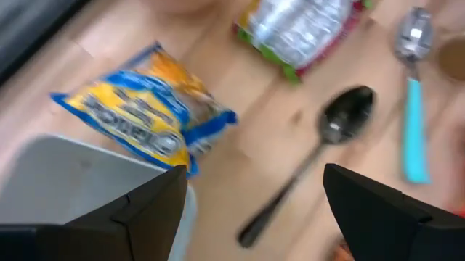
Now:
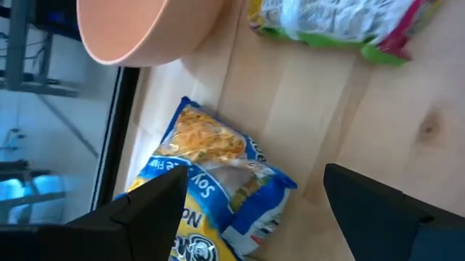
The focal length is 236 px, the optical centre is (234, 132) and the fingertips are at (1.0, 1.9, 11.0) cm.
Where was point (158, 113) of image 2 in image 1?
[111, 43]
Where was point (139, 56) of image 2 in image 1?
out of view
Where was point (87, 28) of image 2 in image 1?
out of view
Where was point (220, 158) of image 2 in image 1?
[193, 91]
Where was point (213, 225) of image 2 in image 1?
[180, 130]
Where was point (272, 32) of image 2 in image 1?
[243, 35]
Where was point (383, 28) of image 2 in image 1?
[301, 63]
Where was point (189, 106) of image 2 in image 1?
[163, 51]
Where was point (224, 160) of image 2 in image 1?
[196, 93]
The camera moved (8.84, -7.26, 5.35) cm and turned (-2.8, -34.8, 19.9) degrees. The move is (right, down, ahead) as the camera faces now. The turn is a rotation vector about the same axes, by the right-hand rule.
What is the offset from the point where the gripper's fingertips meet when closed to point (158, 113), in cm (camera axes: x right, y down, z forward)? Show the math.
In image 1: (111, 43)
Lens distortion: small
Corrected for the turn = (111, 43) rotated by (2.8, 34.8, -19.9) degrees = (239, 61)
Parallax in x = 239 − 158 = 81 px
Pixels from centre = 239 − 234 = 5 px
Depth = (focal length × move right − pixels from centre × move ahead) ÷ parallax = (236 × 8.84 − 5 × 5.35) ÷ 81 = (2086.24 − 26.75) ÷ 81 = 2059.49 ÷ 81 = 25.4 cm
Right of the camera = (x − centre x) × depth ÷ focal length = (158 − 234) × 25.4 ÷ 236 = -8.2 cm
Down from the camera = (y − centre y) × depth ÷ focal length = (113 − 132) × 25.4 ÷ 236 = -2.0 cm
Offset = (right, down, depth) − fingertips = (-8.2, -2.0, 25.4) − (1.0, 1.9, 11.0) = (-9.2, -3.9, 14.4) cm
Between the fingers? no
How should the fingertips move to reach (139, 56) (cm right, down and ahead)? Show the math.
In image 1: out of view, so can't triangulate
Depth by eye ≈ 15.9 cm
Right of the camera = (x − centre x) × depth ÷ focal length = (139 − 234) × 15.9 ÷ 236 = -6.4 cm
Down from the camera = (y − centre y) × depth ÷ focal length = (56 − 132) × 15.9 ÷ 236 = -5.1 cm
Offset = (right, down, depth) − fingertips = (-6.4, -5.1, 15.9) − (1.0, 1.9, 11.0) = (-7.4, -7.0, 4.9) cm
Between the fingers? no
